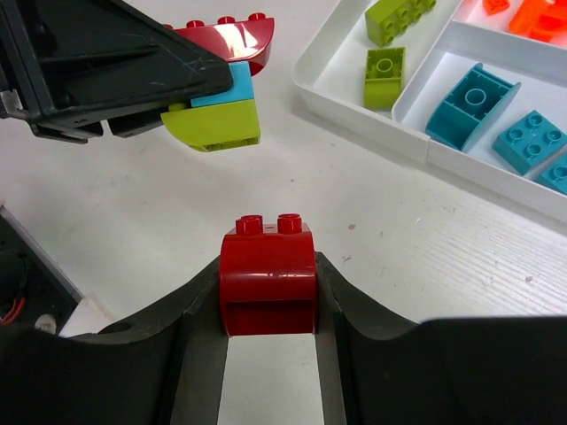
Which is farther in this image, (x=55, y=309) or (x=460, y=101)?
(x=55, y=309)

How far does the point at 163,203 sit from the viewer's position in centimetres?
36.0

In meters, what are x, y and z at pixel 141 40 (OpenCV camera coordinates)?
(-0.065, -0.079, 0.157)

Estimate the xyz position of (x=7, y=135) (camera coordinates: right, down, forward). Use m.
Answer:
(-0.386, -0.111, 0.481)

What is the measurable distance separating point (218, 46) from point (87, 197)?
0.306 metres

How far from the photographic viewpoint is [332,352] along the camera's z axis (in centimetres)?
7.8

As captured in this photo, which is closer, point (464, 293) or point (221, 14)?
point (464, 293)

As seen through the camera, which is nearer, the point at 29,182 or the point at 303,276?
the point at 303,276

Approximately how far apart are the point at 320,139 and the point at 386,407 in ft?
0.949

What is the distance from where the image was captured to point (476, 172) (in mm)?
249

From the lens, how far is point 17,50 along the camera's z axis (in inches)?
5.43

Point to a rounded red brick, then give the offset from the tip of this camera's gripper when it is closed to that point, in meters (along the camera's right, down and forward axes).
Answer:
(267, 274), offset (0.000, 0.000, -0.035)

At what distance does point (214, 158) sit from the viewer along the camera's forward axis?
355 mm

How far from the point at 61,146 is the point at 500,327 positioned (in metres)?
0.514

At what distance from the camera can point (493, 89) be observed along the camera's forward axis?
239mm

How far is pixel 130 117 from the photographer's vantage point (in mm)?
198

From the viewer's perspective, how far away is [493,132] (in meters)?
0.270

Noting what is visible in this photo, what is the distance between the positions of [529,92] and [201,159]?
29.3 cm
